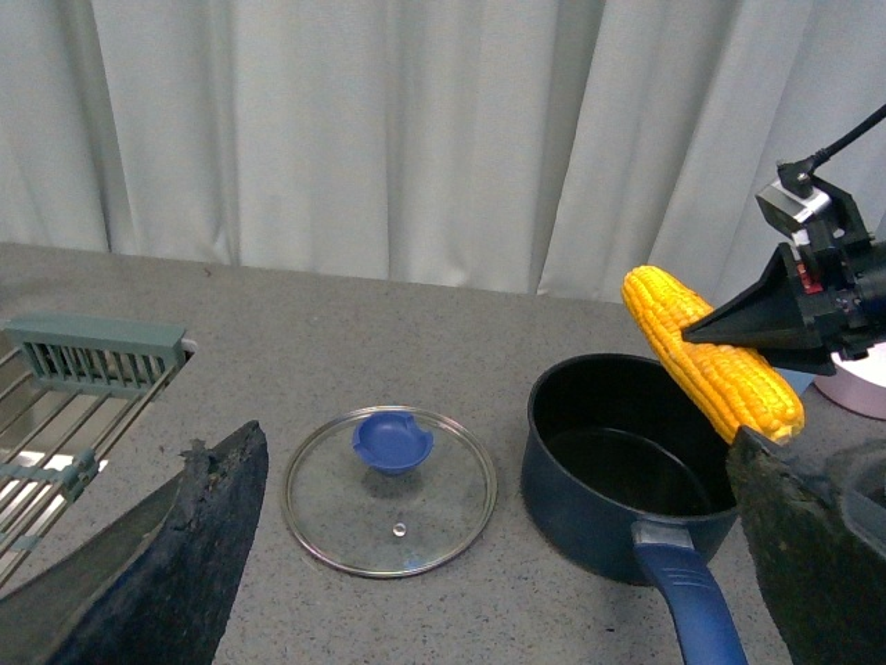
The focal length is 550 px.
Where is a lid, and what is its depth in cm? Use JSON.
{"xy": [377, 518], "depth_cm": 41.8}
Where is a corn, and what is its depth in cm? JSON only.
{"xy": [730, 381], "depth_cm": 30.0}
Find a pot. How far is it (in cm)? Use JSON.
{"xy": [626, 481], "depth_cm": 45.8}
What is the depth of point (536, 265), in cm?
71.3
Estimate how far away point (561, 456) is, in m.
0.474
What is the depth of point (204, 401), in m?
0.524
